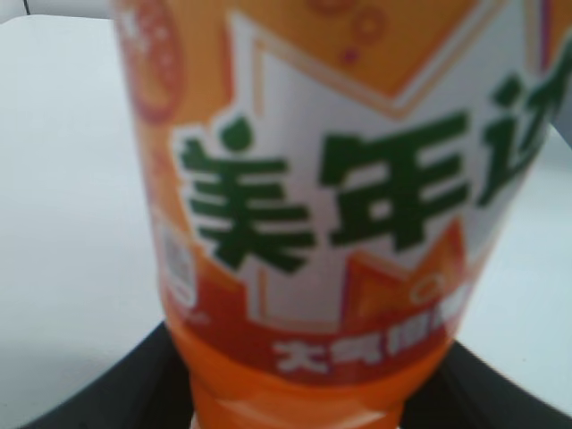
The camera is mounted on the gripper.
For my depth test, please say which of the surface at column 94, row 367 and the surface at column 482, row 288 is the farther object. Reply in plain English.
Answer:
The surface at column 482, row 288, it's more distant.
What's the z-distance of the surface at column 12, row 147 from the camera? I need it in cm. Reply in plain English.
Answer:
Approximately 32.4 cm.
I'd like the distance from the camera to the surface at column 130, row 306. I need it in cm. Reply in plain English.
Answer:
Around 21.6 cm.
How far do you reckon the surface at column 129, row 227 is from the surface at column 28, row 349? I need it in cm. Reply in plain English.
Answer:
approx 8.5 cm
